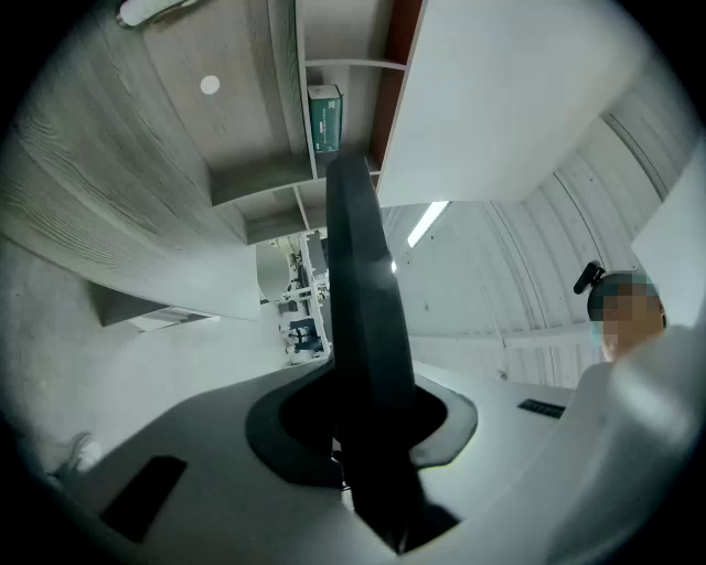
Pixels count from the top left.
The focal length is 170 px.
Query: I'd like to know the distance between the spot at pixel (410, 136) and the spot at pixel (482, 286). In m, please. Number only.
Result: 1.85
Query: between the spot at pixel (288, 356) and the spot at pixel (217, 375) which is further from camera
Result: spot at pixel (288, 356)
Query: Which has the larger depth value, the spot at pixel (410, 136) or the spot at pixel (494, 177)?
Result: spot at pixel (494, 177)
Query: Is the camera closer to the spot at pixel (293, 324) than to the spot at pixel (482, 286)?
Result: No
Query: Find the depth of the spot at pixel (506, 274). In m, please. Number only.
Result: 1.28
Query: Distance between the spot at pixel (494, 177) and the spot at pixel (217, 375) please
In m, please. Number only.
Result: 2.91
Query: How much distance lies between the spot at pixel (293, 324) and the spot at pixel (288, 356), point to point? In m, please. Number only.
Result: 0.74
